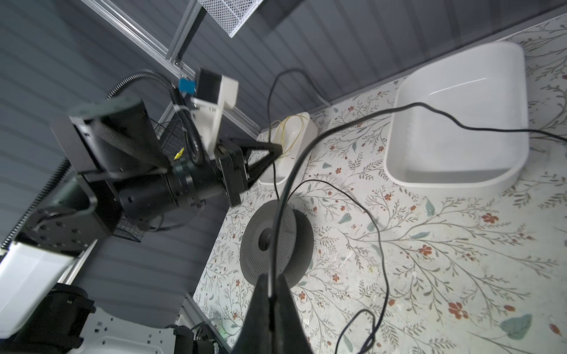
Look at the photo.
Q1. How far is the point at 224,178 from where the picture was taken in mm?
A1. Close to 230 millimetres.

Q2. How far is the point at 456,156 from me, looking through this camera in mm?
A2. About 337 millimetres.

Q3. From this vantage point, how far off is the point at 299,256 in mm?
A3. It's 478 millimetres away.

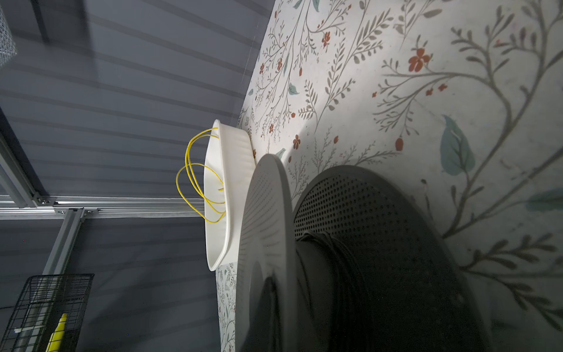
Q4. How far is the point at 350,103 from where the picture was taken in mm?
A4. Close to 175 millimetres.

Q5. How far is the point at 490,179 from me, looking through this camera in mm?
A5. About 96 millimetres.

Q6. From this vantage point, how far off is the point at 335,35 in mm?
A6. It's 198 millimetres away.

